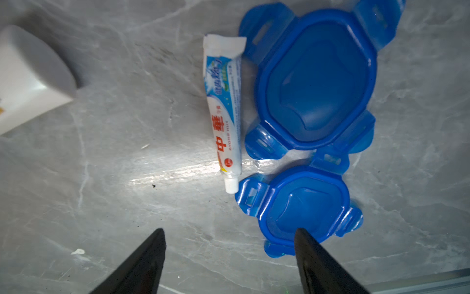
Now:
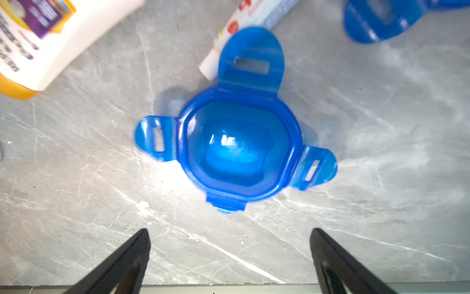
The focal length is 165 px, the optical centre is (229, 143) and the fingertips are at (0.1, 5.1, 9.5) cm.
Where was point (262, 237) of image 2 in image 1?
[195, 271]
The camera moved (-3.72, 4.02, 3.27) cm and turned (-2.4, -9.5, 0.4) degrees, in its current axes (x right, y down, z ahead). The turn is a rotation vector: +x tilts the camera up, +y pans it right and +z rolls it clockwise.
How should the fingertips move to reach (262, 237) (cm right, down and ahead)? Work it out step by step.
Match in image 1: (195, 271)
Lens distortion: small
Without the rotation = (195, 271) rotated by (2.4, 9.5, -0.4) degrees = (224, 258)
Disparity in x = 224 - 262 = -38 px
Pixels from centre = 224 - 229 = -5 px
Depth = (focal length * move right - pixels from centre * move ahead) / disparity = (165 * (-3.72) - (-5) * 3.27) / (-38) = (-613.8 - (-16.35)) / (-38) = -597.45 / (-38) = 15.7 cm
Right of the camera ≈ 3.1 cm
Down from the camera ≈ 8.4 cm
Offset = (right, down, depth) - fingertips = (3.1, 8.4, 15.7) - (0.1, 5.1, 9.5) = (3.0, 3.3, 6.2) cm
Would the fingertips close on that exact spot? no
